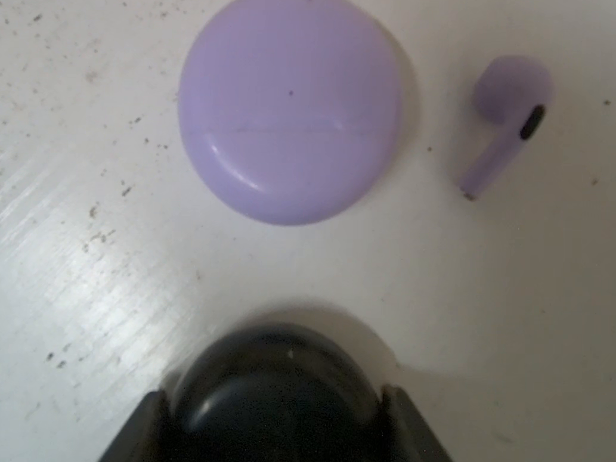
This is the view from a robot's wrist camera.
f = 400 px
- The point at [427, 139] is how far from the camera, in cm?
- Around 10.1 cm.
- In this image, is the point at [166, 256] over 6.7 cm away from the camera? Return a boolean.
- True
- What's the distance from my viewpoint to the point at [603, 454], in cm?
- Around 11.0 cm.
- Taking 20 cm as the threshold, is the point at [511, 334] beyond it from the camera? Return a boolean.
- False
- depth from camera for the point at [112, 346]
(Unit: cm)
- Around 9.6 cm.
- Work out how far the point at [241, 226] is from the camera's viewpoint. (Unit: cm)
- Around 9.7 cm.
